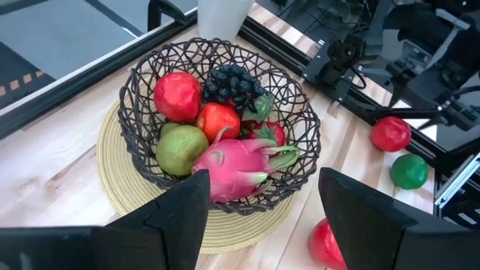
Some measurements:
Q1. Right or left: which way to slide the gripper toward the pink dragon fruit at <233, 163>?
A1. With respect to the fingers, the pink dragon fruit at <233, 163> is located on the left.

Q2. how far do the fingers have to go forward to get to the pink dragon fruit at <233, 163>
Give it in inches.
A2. The approach-axis offset between the TCP and the pink dragon fruit at <233, 163> is 7.6 inches.

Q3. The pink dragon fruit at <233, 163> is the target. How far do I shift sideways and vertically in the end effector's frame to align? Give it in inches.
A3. The in-plane displacement from the gripper axis to the pink dragon fruit at <233, 163> amounts to 0.9 inches to the left and 3.4 inches down.

